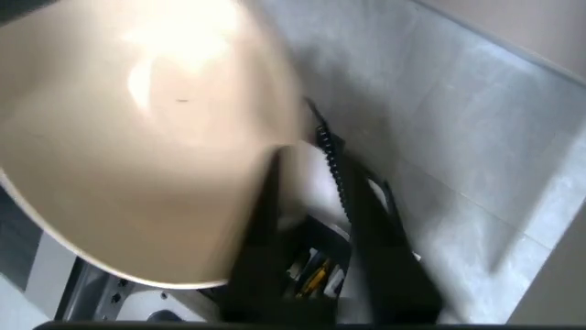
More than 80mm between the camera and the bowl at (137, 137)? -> Yes
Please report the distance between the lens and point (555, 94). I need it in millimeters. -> It's about 565mm away.
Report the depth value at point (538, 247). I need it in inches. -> 23.5in from the camera.
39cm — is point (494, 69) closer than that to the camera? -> No
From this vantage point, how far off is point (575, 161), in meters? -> It's roughly 0.569m from the lens.
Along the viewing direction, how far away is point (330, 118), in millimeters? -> It's roughly 682mm from the lens.
